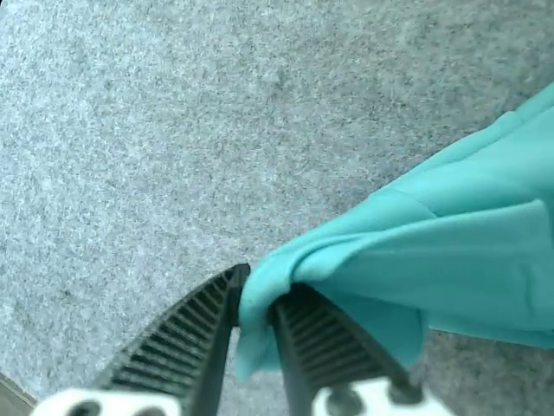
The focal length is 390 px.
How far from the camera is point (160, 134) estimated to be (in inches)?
9.97

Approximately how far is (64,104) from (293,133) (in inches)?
6.79

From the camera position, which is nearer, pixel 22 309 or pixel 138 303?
pixel 138 303

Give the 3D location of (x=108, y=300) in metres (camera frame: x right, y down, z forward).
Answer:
(-0.109, 0.060, 0.257)

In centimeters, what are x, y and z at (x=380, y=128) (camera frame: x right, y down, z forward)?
(5.6, -4.3, 21.0)

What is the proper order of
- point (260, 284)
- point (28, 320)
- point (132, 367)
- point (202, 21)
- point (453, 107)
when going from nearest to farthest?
point (132, 367) < point (260, 284) < point (453, 107) < point (202, 21) < point (28, 320)

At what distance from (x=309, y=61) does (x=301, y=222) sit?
9.2 centimetres

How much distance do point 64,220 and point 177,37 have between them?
14.6cm

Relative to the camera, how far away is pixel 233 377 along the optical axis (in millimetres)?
226

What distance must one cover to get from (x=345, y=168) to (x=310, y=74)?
5.8 cm

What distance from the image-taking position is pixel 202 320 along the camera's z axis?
0.103 metres

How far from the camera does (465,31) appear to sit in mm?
199

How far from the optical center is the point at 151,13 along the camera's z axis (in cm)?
26.2

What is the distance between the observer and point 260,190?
229mm

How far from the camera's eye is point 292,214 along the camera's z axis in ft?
0.728

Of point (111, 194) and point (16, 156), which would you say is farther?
point (16, 156)

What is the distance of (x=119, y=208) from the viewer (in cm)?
25.9

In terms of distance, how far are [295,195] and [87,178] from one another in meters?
0.148

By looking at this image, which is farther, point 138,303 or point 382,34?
point 138,303

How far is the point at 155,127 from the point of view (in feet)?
0.836

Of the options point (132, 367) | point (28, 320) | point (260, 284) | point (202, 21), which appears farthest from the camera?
point (28, 320)

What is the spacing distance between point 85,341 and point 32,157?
0.451ft

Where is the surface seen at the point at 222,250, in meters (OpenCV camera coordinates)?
(-0.031, 0.025, 0.234)
